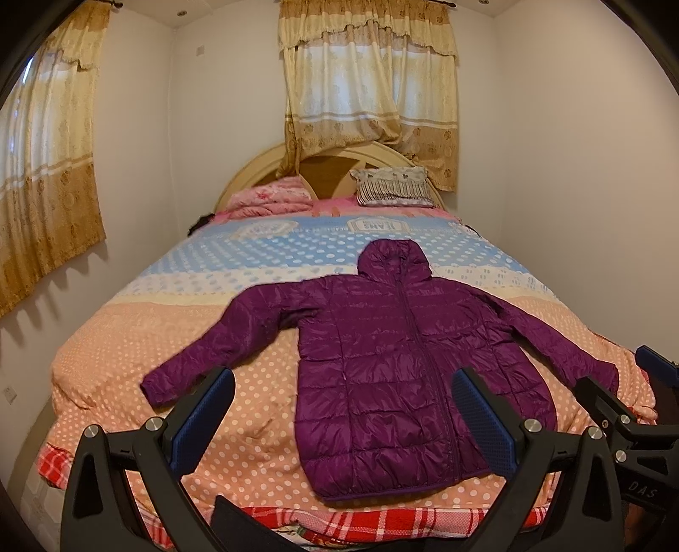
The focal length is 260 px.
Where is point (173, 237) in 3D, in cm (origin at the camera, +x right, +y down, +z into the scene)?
(-161.6, -51.9, 210.2)

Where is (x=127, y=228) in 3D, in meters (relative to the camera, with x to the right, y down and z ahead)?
(-1.645, -0.487, 1.465)

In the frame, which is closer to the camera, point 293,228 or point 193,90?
point 293,228

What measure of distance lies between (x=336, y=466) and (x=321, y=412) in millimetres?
89

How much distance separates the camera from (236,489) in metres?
0.278

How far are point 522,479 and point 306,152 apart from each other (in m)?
2.125

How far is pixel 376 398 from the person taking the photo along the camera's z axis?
0.379m

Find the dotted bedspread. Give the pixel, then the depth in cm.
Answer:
(127, 353), 45.3 cm

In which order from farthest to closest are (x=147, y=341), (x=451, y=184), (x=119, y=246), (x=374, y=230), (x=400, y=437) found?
(x=451, y=184) → (x=119, y=246) → (x=374, y=230) → (x=147, y=341) → (x=400, y=437)

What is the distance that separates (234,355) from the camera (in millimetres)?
466

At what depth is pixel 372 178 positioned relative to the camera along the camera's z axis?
1.809 m

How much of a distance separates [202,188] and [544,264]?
2.879 meters

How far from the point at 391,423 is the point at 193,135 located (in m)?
2.538

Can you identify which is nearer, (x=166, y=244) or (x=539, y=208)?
(x=539, y=208)

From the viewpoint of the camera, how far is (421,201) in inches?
69.28

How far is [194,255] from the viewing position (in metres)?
1.009

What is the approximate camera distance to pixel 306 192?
171.5 centimetres

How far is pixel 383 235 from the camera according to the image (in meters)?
1.132
